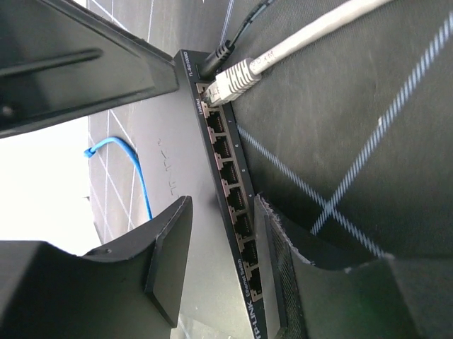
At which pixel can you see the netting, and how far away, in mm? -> I can't find the netting in this picture.
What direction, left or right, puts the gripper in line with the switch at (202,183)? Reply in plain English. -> The lateral correction needed for the switch at (202,183) is to the left.
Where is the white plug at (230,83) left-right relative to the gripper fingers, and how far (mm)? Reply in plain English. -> For the fingers to line up with the white plug at (230,83), the hand should shift 4 mm to the right.
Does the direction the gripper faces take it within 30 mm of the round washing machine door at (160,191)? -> I can't see the round washing machine door here.
